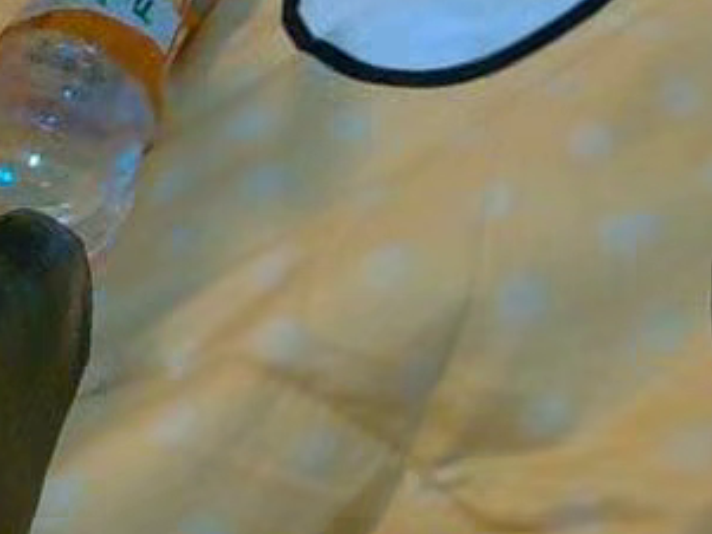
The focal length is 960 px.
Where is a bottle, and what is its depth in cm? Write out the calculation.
Pixel: (57, 131)
Edges: (16, 17), (165, 79)
Apparent size = sqrt((165 - 16)^2 + (79 - 17)^2) = 161 px
True size ≈ 4.6 cm
Distance = focal length * true size / apparent size = 960 * 4.6 / 161 = 27.4 cm
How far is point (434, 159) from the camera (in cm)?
25.5
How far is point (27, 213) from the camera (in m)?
0.10
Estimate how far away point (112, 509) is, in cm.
21.0
